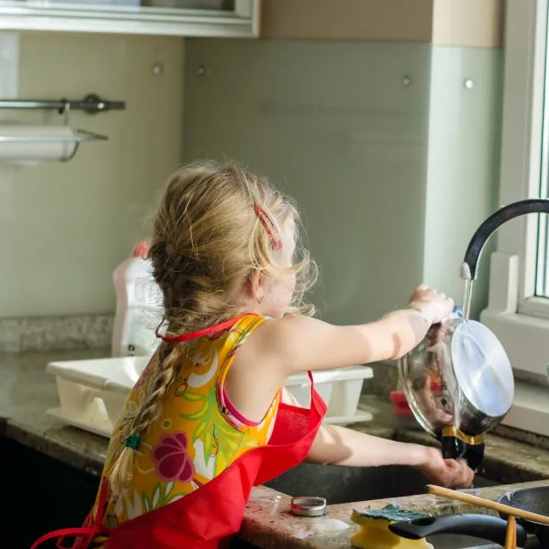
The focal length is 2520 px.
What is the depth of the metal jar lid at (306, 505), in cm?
304.8
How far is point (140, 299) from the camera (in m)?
3.816
